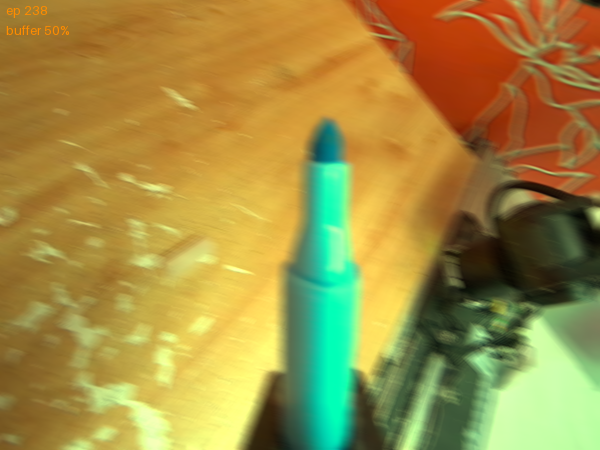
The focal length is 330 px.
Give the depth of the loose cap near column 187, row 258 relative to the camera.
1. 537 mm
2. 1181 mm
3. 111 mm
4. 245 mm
4.
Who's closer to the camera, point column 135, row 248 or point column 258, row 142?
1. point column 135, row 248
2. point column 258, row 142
1.
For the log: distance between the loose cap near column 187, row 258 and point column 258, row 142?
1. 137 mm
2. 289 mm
1.
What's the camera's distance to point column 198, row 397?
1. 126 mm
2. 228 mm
2.
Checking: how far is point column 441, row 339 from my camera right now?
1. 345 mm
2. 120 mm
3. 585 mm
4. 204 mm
1.
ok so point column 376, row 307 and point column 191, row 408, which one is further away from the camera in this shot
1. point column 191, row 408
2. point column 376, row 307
2.
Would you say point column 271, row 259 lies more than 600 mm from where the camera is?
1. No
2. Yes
1.
